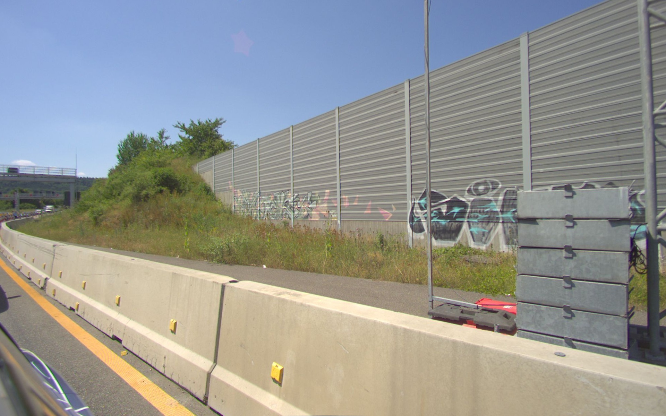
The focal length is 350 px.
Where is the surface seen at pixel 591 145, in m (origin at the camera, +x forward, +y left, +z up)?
(8.09, -6.16, 1.40)

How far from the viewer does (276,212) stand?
19998 millimetres

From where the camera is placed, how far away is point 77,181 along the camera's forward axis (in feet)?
160

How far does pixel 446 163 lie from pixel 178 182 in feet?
73.0

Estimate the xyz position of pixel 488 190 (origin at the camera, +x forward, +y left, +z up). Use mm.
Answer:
(10195, -4749, 463)

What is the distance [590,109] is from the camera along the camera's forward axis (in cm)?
813

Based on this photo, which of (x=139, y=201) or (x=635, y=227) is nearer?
(x=635, y=227)

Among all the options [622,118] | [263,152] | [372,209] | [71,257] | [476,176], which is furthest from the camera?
[263,152]

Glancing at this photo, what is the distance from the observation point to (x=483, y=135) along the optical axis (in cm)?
1026

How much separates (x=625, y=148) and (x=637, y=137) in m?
0.29

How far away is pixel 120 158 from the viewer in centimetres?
5357

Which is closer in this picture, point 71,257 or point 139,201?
point 71,257

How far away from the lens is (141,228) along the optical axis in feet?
67.8

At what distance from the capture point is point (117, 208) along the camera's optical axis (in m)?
24.8

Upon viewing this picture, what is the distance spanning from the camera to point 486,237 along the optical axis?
10205 mm

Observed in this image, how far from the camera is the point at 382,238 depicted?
11.9 m

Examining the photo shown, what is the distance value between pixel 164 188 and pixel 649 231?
27264 millimetres

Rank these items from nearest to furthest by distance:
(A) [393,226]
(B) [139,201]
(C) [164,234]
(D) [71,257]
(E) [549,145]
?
1. (D) [71,257]
2. (E) [549,145]
3. (A) [393,226]
4. (C) [164,234]
5. (B) [139,201]

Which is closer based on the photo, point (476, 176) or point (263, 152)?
point (476, 176)

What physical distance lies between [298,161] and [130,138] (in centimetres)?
4767

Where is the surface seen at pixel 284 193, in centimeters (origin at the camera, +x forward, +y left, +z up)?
(1927, 238, 74)

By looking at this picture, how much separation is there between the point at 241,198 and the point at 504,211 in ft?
58.6

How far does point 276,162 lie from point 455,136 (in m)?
11.4
